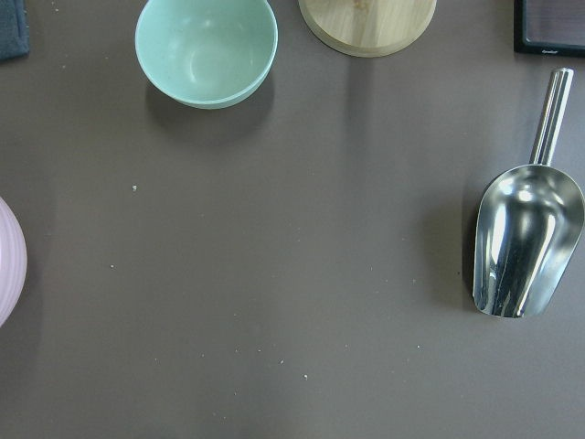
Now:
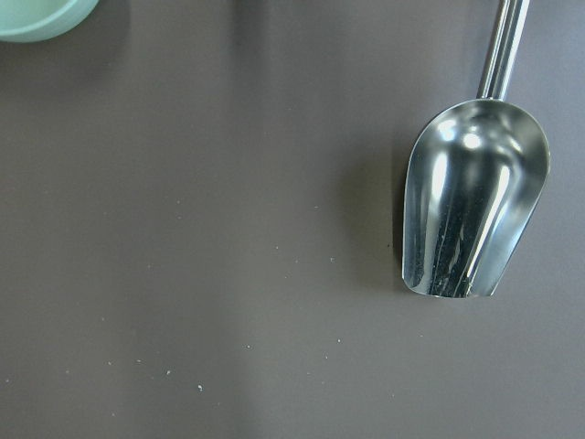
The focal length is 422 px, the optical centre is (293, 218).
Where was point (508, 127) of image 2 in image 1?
[553, 186]
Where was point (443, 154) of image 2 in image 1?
[503, 204]
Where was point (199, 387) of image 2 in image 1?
[305, 376]
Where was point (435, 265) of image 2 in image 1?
[496, 291]
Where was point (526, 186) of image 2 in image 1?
[568, 231]
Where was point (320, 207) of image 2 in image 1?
[406, 239]
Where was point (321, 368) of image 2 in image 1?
[403, 368]
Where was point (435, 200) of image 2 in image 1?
[497, 240]
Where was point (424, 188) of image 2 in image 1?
[489, 230]
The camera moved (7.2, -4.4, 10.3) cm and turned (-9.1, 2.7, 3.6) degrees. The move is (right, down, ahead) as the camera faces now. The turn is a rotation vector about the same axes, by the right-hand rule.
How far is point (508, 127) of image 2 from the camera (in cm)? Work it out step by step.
Same point in image 1: (553, 186)
Lens distortion: small
Corrected for the turn = (553, 186) rotated by (9.1, -2.7, -3.6) degrees = (528, 103)
Parallax in y = 103 − 127 = -24 px
Pixels from centre = 103 − 218 = -115 px
Depth = (focal length × move down − pixels from centre × move ahead) / parallax = (422 × (-4.4) − (-115) × 10.3) / (-24) = (-1856.8 − (-1184.5)) / (-24) = -672.3 / (-24) = 28.0 cm
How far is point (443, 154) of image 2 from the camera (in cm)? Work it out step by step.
Same point in image 1: (503, 204)
Lens distortion: small
Corrected for the turn = (503, 204) rotated by (9.1, -2.7, -3.6) degrees = (479, 124)
Parallax in x = 479 − 443 = 36 px
Pixels from centre = 479 − 293 = 186 px
Depth = (focal length × move right − pixels from centre × move ahead) / parallax = (422 × 7.2 − 186 × 10.3) / 36 = (3038.4 − 1915.8) / 36 = 1122.6 / 36 = 31.2 cm
